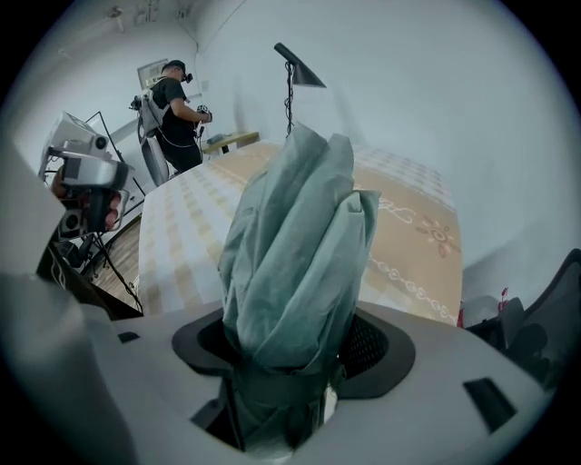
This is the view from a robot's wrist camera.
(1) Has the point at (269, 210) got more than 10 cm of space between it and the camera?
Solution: No.
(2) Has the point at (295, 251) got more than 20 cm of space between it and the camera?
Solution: No.
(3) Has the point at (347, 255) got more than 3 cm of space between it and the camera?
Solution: Yes.
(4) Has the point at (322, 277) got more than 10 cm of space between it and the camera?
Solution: No.
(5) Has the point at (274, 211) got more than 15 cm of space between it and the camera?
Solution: No.
